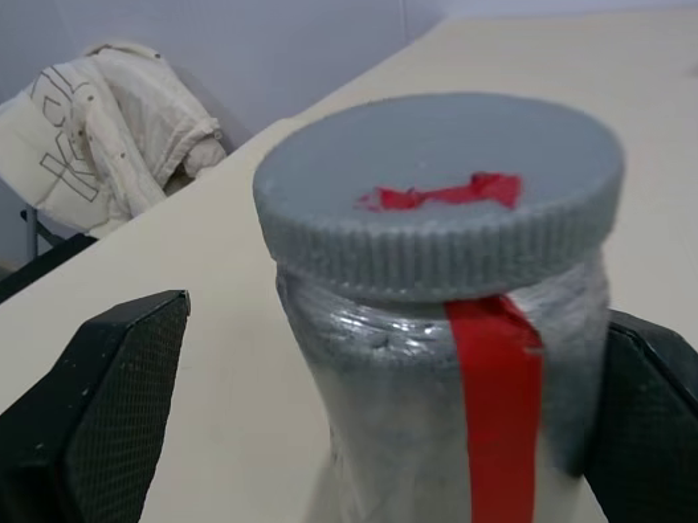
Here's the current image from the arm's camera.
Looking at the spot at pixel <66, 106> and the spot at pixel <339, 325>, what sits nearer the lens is the spot at pixel <339, 325>.
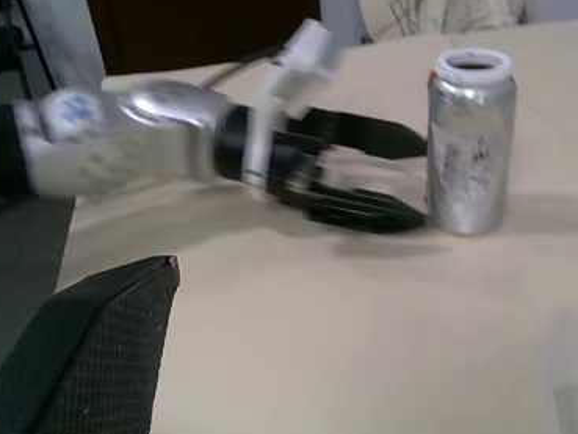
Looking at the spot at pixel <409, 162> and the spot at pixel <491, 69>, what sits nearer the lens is the spot at pixel <491, 69>.
